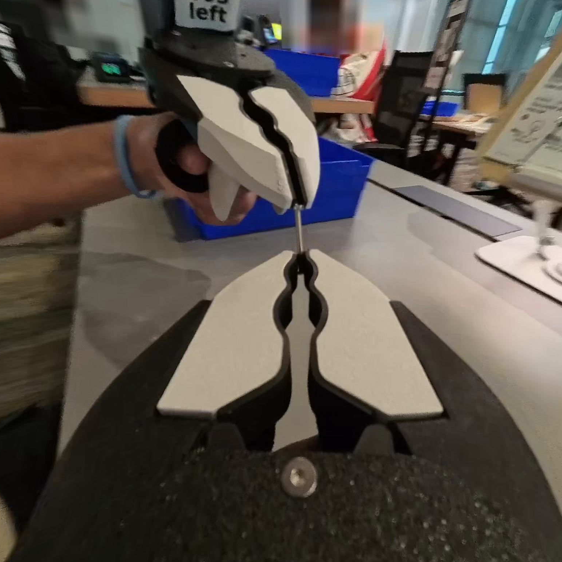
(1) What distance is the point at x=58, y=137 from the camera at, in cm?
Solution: 26.2 cm
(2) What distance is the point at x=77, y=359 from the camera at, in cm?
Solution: 25.7 cm
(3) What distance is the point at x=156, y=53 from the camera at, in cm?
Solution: 16.3 cm
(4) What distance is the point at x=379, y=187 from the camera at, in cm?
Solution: 66.3 cm
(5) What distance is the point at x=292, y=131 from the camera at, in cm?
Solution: 14.8 cm
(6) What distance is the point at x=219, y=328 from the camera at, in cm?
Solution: 8.6 cm
